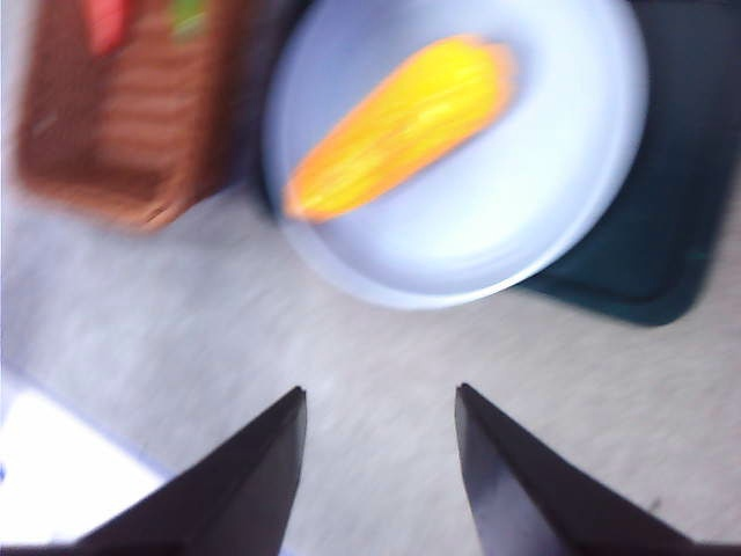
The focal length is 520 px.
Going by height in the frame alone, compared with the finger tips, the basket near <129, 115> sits higher.
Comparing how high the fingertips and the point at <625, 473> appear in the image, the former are higher.
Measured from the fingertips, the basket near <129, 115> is 39 cm away.
